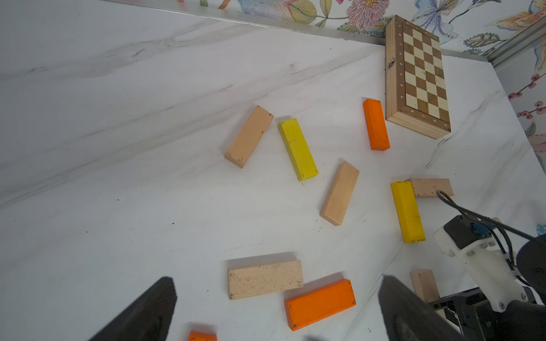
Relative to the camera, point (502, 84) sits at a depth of 602 mm.
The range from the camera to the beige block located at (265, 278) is 252 mm.
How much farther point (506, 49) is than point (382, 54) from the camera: 121 mm.
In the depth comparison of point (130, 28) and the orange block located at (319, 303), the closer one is the orange block located at (319, 303).
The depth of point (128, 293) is 228 mm.
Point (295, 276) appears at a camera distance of 261 mm.
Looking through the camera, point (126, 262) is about 235 mm away.
